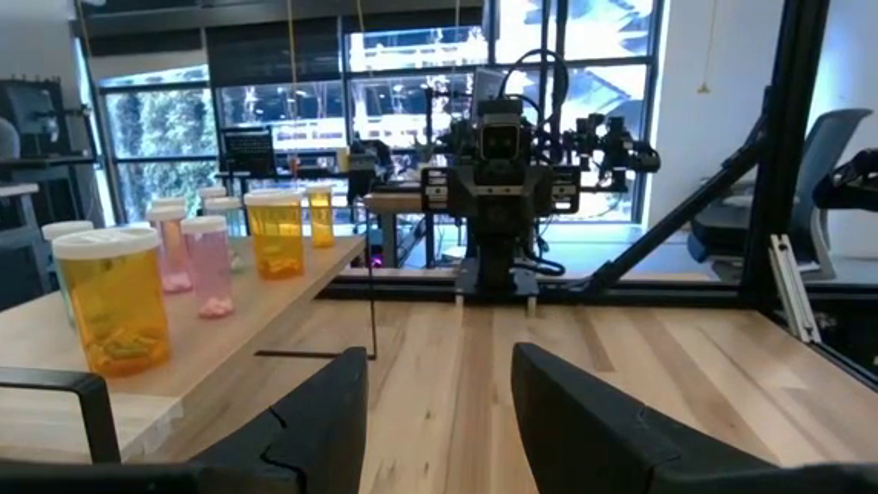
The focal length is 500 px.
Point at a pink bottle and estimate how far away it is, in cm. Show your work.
Location: (164, 217)
Edges: (165, 208), (174, 292)
Span in pixels = √((174 − 165)² + (292 − 208)²) = 84 px
True span ≈ 6.3 cm
Distance from the camera = focal length × true span / span in pixels = 500 × 6.3 / 84 = 37.5 cm
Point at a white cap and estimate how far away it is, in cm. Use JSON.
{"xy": [109, 243], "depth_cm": 22.4}
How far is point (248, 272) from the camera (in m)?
0.42
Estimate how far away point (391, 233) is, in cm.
211.4
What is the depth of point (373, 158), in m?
4.29
